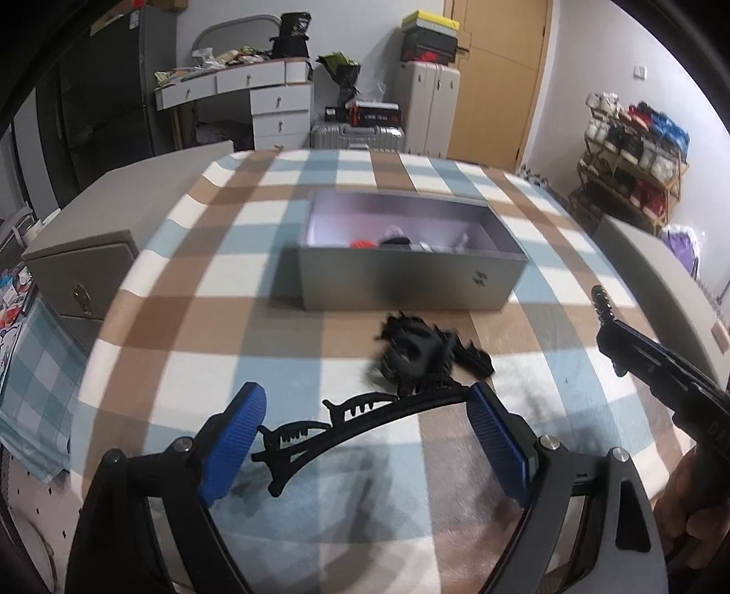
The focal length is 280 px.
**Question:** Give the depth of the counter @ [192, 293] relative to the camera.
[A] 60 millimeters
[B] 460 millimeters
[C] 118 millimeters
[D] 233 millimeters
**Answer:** [D]

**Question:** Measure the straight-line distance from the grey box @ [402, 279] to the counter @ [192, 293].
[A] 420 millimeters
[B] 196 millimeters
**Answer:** [B]

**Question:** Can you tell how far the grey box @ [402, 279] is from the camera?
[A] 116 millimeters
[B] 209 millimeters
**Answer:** [B]

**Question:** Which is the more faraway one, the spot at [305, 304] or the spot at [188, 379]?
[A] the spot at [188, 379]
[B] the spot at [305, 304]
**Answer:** [B]

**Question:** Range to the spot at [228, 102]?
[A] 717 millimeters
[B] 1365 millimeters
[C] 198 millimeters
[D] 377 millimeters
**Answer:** [B]

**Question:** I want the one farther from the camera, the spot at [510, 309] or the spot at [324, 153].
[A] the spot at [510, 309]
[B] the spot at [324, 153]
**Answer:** [B]

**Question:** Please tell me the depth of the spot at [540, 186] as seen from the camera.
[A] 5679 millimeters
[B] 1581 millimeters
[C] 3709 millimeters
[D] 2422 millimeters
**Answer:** [B]

